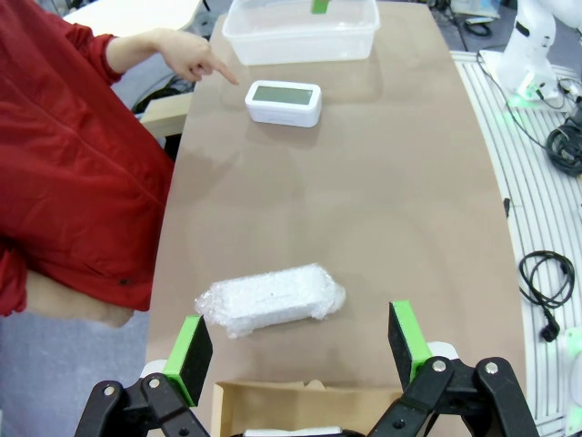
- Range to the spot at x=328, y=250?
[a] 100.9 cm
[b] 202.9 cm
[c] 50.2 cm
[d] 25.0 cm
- [c]
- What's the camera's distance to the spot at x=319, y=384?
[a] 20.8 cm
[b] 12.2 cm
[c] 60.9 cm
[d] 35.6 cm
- [d]
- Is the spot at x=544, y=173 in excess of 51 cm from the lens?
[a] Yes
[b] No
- [a]
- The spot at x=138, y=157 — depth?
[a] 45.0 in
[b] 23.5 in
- [b]
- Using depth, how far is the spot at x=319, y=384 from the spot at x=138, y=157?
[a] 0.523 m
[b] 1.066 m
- [a]
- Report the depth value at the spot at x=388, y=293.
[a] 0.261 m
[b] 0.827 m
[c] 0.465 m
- [c]
